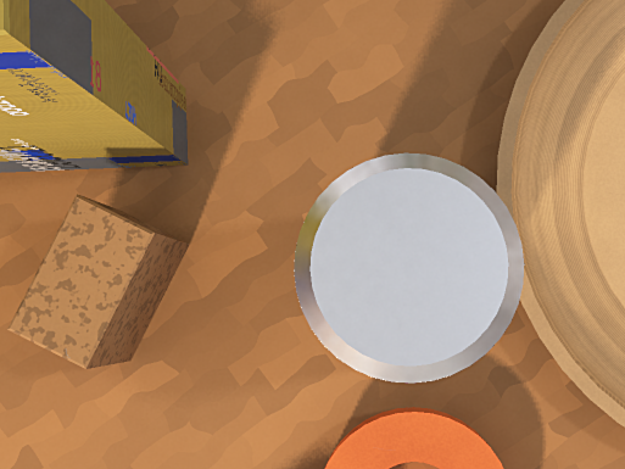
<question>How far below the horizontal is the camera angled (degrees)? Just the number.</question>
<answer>85</answer>
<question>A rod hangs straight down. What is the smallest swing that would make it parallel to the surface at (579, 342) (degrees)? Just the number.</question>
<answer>55</answer>
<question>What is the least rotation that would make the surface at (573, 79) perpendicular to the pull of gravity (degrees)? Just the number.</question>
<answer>27</answer>
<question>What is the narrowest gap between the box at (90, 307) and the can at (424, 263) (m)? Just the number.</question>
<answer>0.047</answer>
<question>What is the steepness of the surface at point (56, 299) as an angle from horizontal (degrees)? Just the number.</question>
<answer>0</answer>
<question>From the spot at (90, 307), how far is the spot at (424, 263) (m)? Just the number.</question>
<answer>0.120</answer>
